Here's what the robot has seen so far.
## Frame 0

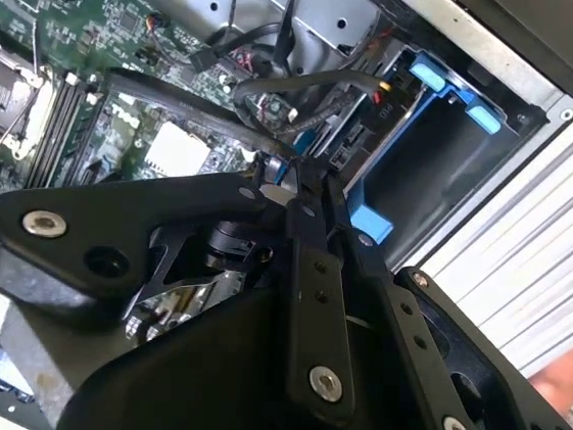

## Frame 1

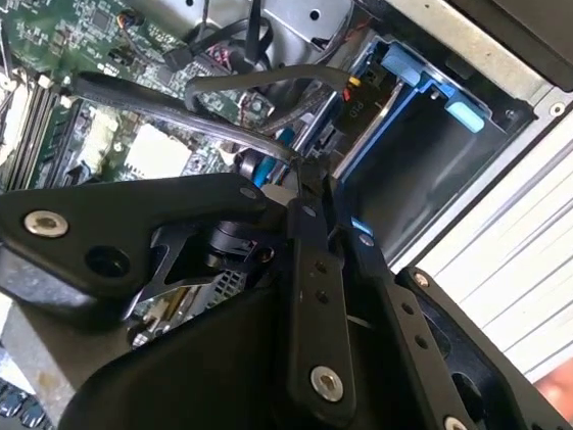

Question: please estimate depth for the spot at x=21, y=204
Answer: 7.1 cm

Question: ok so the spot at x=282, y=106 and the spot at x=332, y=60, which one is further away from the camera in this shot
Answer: the spot at x=282, y=106

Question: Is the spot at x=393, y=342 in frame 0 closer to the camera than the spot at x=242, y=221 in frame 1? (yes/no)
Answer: yes

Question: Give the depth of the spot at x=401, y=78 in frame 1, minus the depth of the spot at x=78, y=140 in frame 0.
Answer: -19.6 cm

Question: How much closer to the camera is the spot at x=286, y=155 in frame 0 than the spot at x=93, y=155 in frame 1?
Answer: 19.8 cm

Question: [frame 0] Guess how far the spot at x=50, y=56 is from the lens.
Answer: 33.5 cm

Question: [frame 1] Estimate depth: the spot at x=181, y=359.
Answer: 6.6 cm

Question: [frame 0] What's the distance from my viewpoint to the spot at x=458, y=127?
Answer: 25.2 cm

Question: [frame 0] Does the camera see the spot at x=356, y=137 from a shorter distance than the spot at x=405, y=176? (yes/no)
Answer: yes

